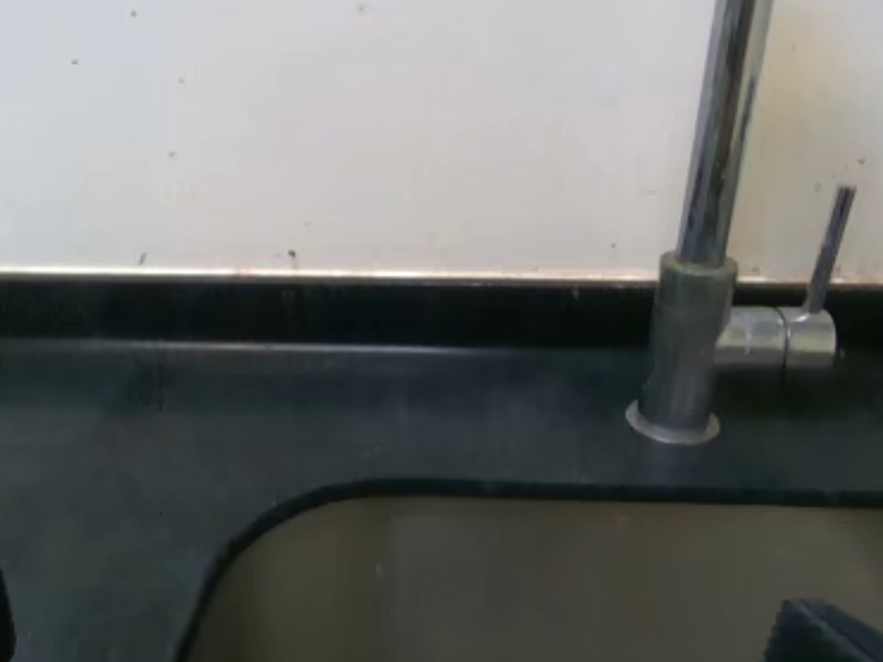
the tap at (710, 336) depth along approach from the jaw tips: 27.4 cm
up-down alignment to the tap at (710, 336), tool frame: 10.1 cm down
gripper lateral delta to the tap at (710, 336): 15.4 cm to the right
